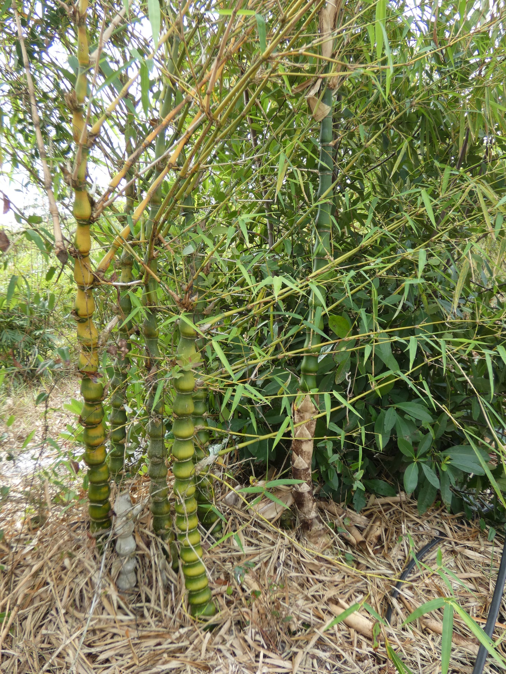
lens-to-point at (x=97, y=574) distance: 1.3 meters.
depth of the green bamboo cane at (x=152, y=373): 1.2 meters.
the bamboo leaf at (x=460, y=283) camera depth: 1.2 meters.
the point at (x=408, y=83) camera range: 1.4 meters.
